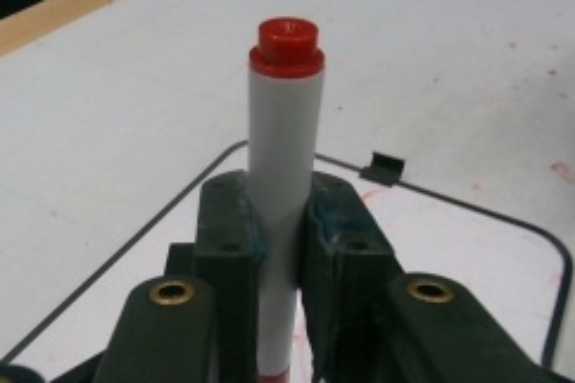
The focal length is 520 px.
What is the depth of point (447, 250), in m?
0.211
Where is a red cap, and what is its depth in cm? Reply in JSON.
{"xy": [288, 58], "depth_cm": 8.1}
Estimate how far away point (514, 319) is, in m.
0.186
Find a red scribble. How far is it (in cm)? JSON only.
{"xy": [561, 167], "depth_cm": 25.1}
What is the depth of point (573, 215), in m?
0.227
